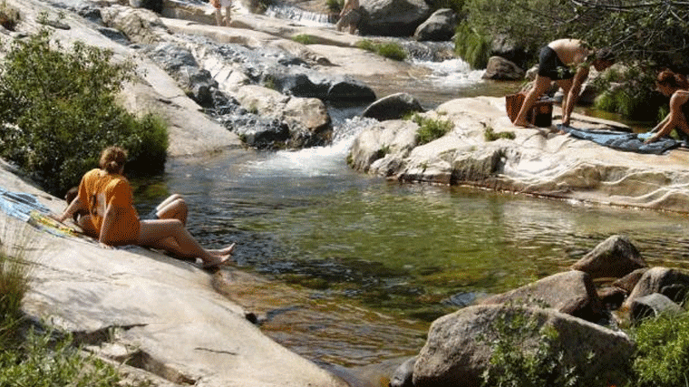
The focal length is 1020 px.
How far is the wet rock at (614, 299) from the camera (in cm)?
926.6
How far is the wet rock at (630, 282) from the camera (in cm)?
957.0
